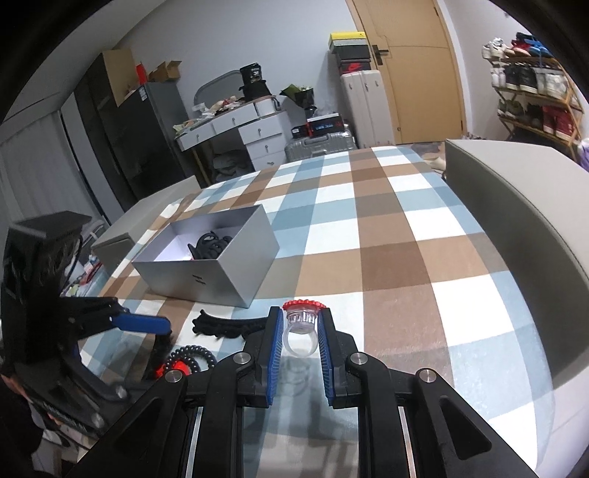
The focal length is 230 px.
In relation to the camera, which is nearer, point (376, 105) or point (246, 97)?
point (376, 105)

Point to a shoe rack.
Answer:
(534, 92)

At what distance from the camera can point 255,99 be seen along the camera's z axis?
145.2 cm

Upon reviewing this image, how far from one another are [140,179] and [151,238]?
84.02 inches

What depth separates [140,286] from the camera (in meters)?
0.320

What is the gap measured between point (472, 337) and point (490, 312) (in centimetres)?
3.0

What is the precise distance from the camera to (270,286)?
0.235 meters

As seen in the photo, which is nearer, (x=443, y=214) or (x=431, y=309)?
(x=431, y=309)

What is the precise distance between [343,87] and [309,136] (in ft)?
1.704

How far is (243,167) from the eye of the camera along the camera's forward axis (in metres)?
1.928

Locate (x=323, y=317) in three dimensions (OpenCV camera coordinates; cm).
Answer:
(1.1, 3.0, 10.9)

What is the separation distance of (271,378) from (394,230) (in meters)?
0.223

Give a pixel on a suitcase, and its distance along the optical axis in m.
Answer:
[324, 145], 1.364 m

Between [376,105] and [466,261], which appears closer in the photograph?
[466,261]

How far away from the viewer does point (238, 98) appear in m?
1.660

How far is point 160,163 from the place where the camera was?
177.5cm

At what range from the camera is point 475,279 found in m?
0.161

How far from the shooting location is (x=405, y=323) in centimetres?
15.7

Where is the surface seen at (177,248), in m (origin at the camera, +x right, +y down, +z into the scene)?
(-0.200, -0.011, 0.329)
